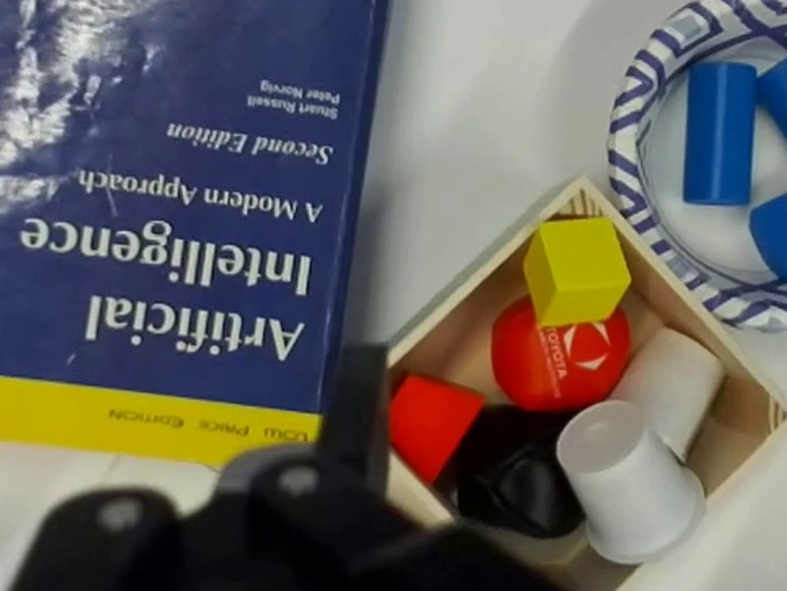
[request] If we cropped this photo down to only its right half, would the small yellow block located at (577, 269) still be in it?
[reply] yes
[request] To move the patterned bowl located at (764, 18) away from the middle of the image, do I slide it right or left?
[reply] right
